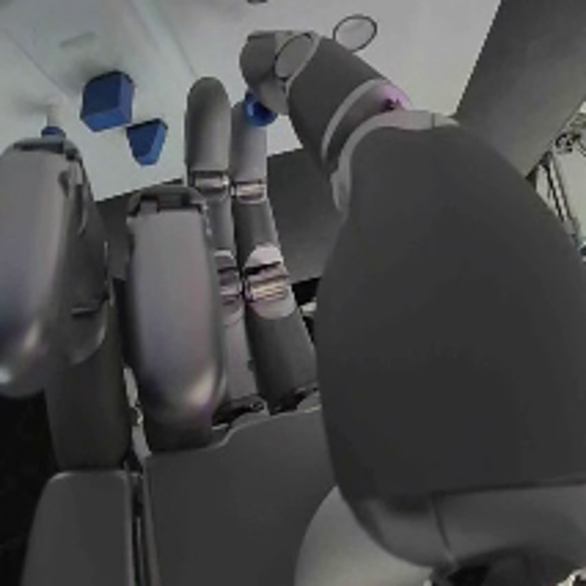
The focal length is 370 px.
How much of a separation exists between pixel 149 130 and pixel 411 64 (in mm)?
148

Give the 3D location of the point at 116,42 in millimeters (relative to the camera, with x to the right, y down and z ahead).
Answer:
(-78, -81, 132)

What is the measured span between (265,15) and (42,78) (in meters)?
0.113

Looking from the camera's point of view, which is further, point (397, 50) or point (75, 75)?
point (397, 50)

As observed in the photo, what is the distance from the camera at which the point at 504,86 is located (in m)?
0.220

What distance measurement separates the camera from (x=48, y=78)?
0.140 m

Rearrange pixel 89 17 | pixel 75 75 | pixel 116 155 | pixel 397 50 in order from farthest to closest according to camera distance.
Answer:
pixel 116 155 → pixel 397 50 → pixel 75 75 → pixel 89 17

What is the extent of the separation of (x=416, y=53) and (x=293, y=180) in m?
0.149

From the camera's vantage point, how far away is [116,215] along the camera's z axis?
0.976 feet

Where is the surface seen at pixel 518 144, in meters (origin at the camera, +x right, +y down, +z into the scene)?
(0.232, -0.114, 0.318)

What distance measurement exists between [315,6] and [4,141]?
193 mm

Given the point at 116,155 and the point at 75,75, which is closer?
the point at 75,75

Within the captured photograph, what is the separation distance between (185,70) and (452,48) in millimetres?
146

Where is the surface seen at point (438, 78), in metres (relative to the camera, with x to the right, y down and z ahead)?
(0.090, -0.104, 0.197)

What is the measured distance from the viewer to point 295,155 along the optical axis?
266 millimetres

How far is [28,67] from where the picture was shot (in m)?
0.135

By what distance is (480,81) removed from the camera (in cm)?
21.1

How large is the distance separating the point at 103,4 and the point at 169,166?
0.127 metres

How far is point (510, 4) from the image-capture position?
14.7 centimetres

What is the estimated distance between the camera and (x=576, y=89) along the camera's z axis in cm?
23.4

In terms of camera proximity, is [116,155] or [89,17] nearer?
[89,17]

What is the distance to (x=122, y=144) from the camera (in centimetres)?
20.5

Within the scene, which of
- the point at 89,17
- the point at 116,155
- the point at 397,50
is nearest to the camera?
the point at 89,17
